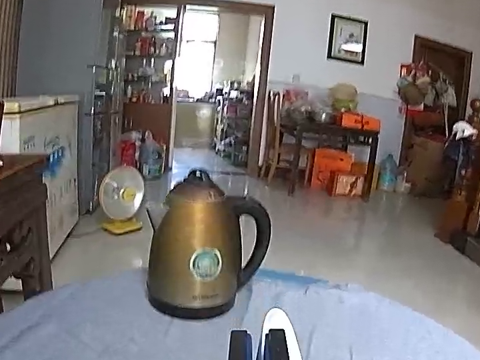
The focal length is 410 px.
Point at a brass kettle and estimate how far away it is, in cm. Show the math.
Location: (205, 246)
Opposite edges: (181, 318), (228, 194)
Apparent size = sqrt((228 - 181)**2 + (318 - 194)**2) = 133 px
Physical size ~ 20.8 cm
Depth = focal length * physical size / apparent size = 410 * 20.8 / 133 = 64.1 cm
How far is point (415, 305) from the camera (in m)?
2.020
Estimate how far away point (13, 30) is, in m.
2.226
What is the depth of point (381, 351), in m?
0.595
